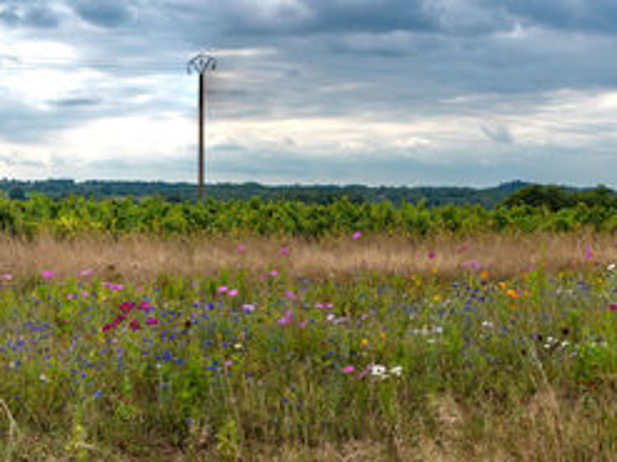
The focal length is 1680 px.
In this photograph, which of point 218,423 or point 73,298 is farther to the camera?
point 73,298

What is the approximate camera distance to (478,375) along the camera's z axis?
794 cm

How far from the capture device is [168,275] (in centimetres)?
1228

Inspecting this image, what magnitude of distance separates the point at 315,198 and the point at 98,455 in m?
17.0

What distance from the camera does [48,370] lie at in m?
6.91

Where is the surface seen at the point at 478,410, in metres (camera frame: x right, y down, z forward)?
(0.62, 0.71, 7.09)

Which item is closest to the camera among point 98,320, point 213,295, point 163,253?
point 98,320

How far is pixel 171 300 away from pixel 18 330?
2.18 m

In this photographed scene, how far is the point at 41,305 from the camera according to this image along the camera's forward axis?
9955 mm

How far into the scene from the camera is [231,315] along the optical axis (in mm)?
9139

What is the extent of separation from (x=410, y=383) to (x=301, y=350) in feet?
3.45

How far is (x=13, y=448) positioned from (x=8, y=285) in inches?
232

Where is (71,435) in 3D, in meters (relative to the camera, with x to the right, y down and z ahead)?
(-0.79, 0.70, 5.79)

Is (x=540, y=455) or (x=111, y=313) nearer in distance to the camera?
(x=540, y=455)

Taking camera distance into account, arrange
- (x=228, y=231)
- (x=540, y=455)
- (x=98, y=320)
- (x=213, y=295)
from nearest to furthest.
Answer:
(x=540, y=455) → (x=98, y=320) → (x=213, y=295) → (x=228, y=231)

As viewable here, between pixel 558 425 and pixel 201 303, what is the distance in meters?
4.22

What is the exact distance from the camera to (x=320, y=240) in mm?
18309

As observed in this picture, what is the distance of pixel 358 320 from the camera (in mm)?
9442

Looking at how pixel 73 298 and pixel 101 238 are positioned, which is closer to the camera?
pixel 73 298

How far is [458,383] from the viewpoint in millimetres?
7765

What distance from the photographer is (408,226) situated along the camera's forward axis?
20284 millimetres

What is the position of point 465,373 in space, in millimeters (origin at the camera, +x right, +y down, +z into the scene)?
(640, 621, 7871)

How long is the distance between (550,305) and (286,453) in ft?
14.9
